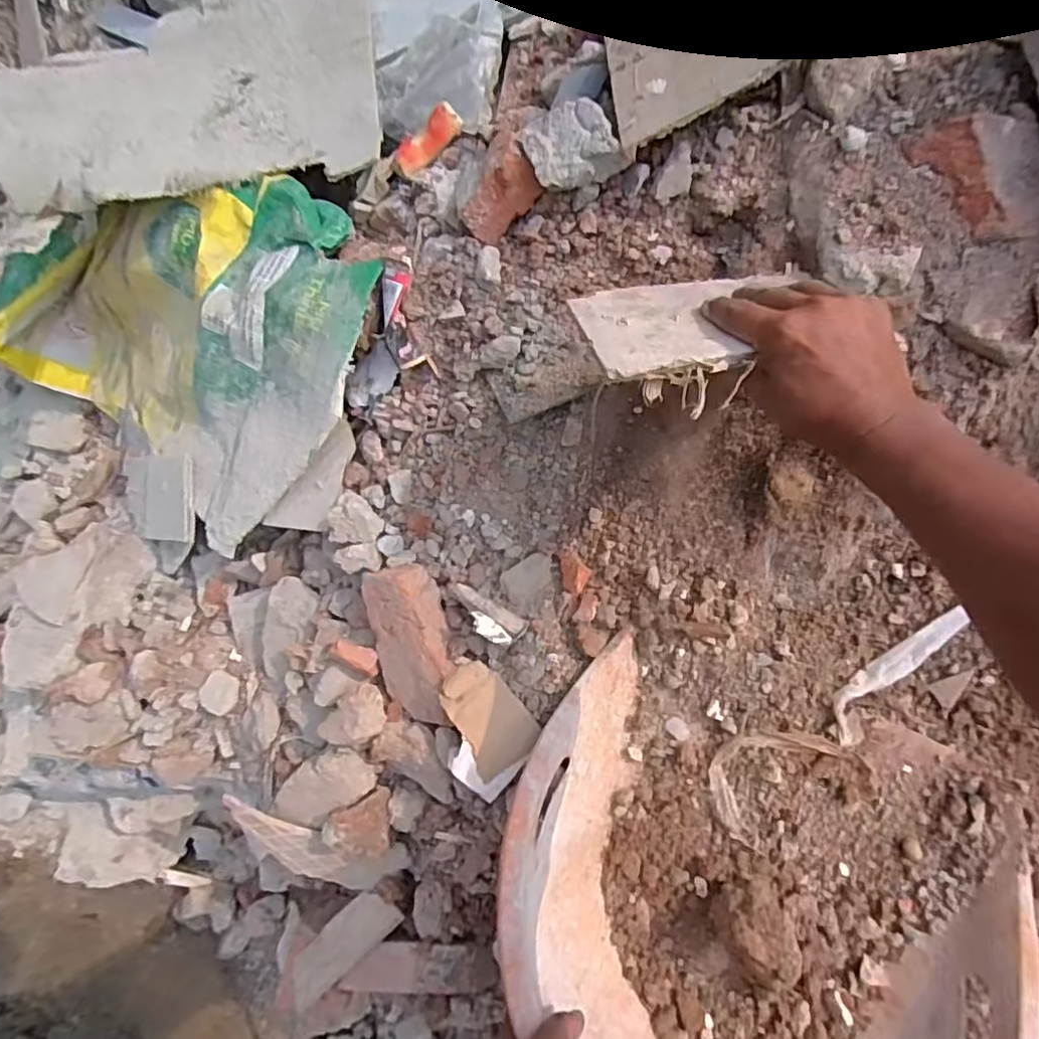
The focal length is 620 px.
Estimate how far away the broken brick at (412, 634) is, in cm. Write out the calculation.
Opposite edges: (394, 566), (435, 725)
Real size: about 15.7 cm
Size in the image = sqrt((435 - 394)^2 + (725 - 566)^2) = 164 px
Depth = focal length * real size / size in the image = 620 * 15.7 / 164 = 59.4 cm
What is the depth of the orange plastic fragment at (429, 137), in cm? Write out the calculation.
Opposite edges: (455, 110), (397, 171)
Real size: about 8.3 cm
Size in the image = sqrt((455 - 397)^2 + (171 - 110)^2) = 84 px
Depth = focal length * real size / size in the image = 620 * 8.3 / 84 = 61.3 cm
